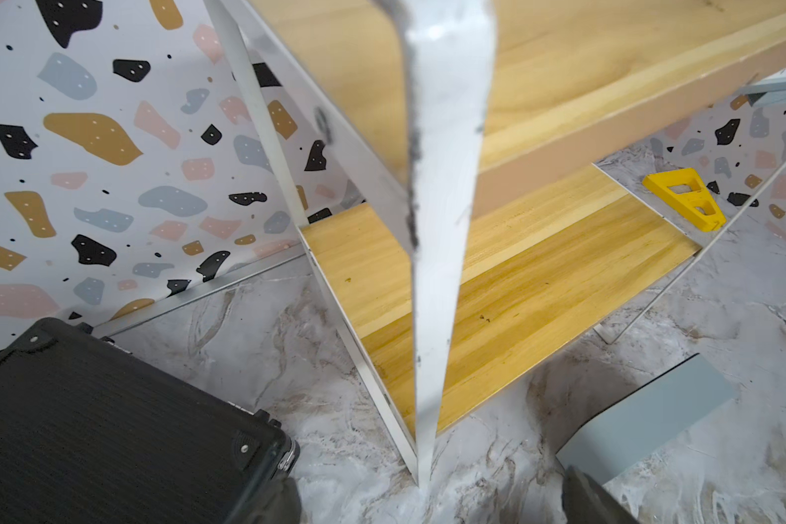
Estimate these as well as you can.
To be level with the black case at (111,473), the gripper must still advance 12.2 cm.
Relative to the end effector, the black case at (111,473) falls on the left.
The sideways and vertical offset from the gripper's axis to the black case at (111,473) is 26.2 cm left and 15.1 cm down.
